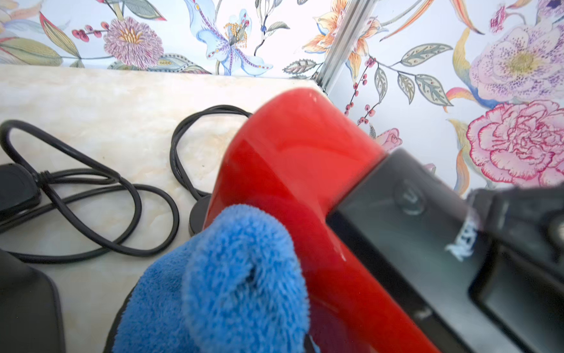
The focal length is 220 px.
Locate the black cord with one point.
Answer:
(84,201)

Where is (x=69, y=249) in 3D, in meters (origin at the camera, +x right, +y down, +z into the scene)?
(-0.199, 0.064, 0.196)

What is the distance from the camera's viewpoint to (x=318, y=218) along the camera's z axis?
8.4 cm

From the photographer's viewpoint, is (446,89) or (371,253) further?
(446,89)

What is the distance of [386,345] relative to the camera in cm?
7.5

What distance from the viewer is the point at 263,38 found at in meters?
0.473

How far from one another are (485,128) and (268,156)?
18.13 inches

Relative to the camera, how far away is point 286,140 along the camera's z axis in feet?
0.311

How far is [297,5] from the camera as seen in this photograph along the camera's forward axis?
0.457 meters

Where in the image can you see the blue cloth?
(235, 284)

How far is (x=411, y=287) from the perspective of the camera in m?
0.069

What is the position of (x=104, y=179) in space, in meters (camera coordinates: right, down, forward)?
(-0.199, 0.003, 0.234)

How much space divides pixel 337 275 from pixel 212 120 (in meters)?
0.336

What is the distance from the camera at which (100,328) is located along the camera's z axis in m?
0.175

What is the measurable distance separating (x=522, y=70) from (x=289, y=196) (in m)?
0.464

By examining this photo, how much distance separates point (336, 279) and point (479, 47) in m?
0.486

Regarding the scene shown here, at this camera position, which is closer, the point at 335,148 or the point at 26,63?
the point at 335,148

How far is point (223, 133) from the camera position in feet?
1.158

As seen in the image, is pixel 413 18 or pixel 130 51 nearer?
pixel 130 51
